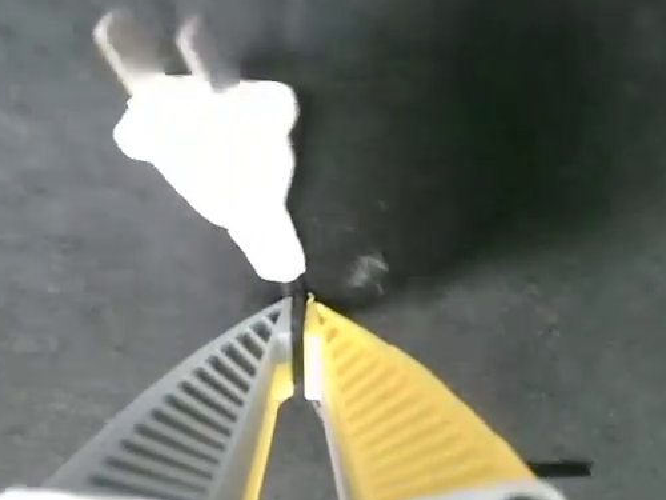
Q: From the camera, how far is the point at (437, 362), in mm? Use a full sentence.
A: Measured from the camera, the point at (437, 362) is 153 millimeters away.
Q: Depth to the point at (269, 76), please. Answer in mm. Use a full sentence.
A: The z-distance from the camera to the point at (269, 76) is 99 millimeters.
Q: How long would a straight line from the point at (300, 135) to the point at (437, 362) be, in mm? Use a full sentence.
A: In the real scene, the point at (300, 135) and the point at (437, 362) are separated by 75 millimeters, point to point.
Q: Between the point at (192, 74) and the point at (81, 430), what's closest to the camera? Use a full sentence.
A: Between the point at (192, 74) and the point at (81, 430), the one closer to the camera is the point at (192, 74).
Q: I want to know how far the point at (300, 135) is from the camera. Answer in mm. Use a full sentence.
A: From the viewpoint of this photo, the point at (300, 135) is 106 millimeters away.
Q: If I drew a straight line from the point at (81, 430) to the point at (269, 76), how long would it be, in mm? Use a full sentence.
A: As the crow flies, the point at (81, 430) to the point at (269, 76) is 113 millimeters.
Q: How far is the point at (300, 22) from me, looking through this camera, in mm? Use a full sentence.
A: The camera sees the point at (300, 22) at a depth of 93 millimeters.
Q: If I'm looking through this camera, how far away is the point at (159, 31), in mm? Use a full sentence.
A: Relative to the camera, the point at (159, 31) sits at a depth of 93 millimeters.
